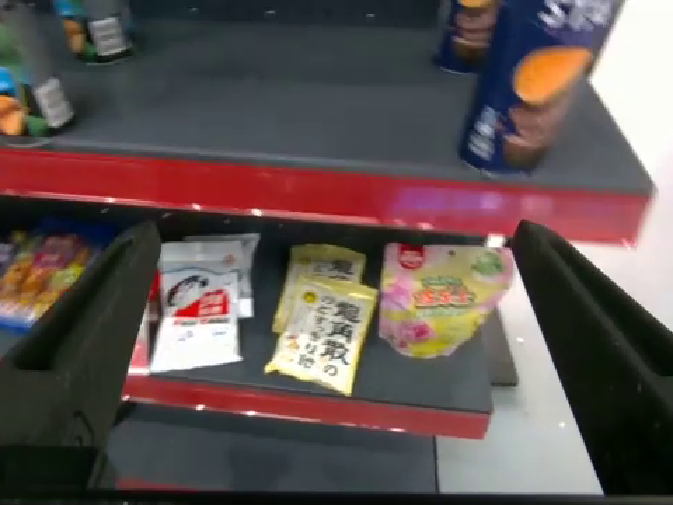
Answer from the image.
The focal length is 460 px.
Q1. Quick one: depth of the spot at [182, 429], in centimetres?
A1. about 103.2 cm

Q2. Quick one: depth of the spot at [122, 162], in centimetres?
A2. about 36.4 cm

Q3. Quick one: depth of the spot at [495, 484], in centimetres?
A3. about 114.6 cm

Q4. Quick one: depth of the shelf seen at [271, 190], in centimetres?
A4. about 36.7 cm

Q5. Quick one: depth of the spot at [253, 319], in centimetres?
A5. about 75.4 cm

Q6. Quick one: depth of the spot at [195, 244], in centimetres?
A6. about 78.3 cm

